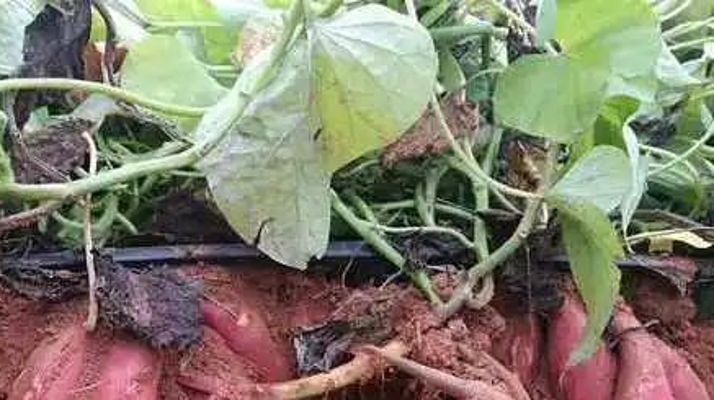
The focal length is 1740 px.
From where the picture was taken, the plant stem located at x=384, y=248 is about 1073 mm away.
The real-world distance between the green leaf located at x=272, y=164 and the plant stem located at x=384, y=248 is approximately 124 mm.
The image puts the green leaf located at x=272, y=164 at a depth of 977 mm.
